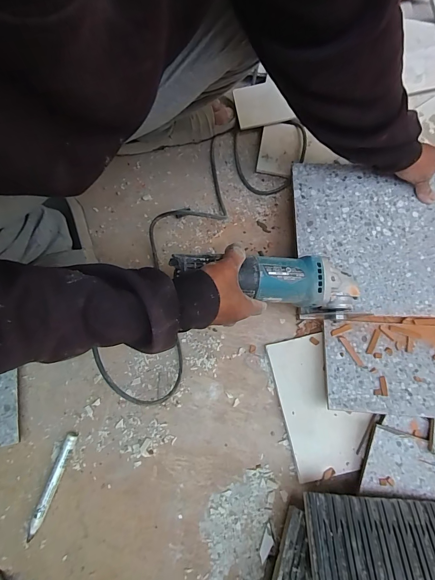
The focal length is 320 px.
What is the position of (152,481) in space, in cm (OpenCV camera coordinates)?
(-9.2, 27.0, 45.5)

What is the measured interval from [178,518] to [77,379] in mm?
244

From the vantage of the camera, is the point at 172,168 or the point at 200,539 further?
the point at 172,168

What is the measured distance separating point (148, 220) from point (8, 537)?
1.647 ft

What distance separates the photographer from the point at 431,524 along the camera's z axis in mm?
394

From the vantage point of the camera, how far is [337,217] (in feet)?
1.67

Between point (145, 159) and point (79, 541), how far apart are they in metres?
0.61

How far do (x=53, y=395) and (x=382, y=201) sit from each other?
1.946 feet

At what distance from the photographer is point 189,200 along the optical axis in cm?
58.6

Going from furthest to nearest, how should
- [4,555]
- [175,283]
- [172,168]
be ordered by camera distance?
[172,168]
[4,555]
[175,283]

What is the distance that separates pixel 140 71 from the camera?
21.1 centimetres

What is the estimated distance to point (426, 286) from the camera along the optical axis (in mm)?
477

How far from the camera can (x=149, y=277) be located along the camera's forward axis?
30.4 centimetres

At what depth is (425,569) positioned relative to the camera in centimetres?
36.5

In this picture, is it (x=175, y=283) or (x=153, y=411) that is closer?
(x=175, y=283)

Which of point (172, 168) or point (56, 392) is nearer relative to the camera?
point (56, 392)

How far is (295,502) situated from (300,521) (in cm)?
3.6

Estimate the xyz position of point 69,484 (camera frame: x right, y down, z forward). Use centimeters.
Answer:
(-20.7, 27.2, 44.9)

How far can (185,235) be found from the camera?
0.57 metres

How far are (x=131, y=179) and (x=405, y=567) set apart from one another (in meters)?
0.68

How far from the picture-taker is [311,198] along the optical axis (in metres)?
0.52

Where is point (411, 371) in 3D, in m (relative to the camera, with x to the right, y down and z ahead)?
(0.274, 0.115, 0.460)

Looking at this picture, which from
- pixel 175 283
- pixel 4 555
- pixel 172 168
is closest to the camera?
pixel 175 283
